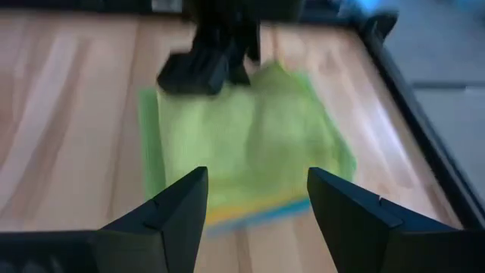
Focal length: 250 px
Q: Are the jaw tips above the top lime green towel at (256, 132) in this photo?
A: No.
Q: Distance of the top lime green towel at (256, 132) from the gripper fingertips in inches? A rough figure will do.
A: 5 inches, roughly.
